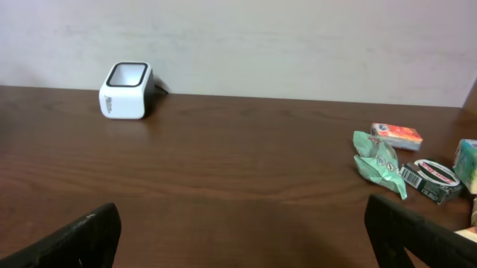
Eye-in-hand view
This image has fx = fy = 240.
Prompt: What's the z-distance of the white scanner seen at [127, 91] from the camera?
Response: 47.0 cm

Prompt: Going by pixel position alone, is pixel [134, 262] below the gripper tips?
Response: yes

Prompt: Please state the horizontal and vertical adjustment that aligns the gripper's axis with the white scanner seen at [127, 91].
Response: left by 21.4 cm / down by 5.1 cm

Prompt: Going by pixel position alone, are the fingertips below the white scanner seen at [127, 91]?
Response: yes

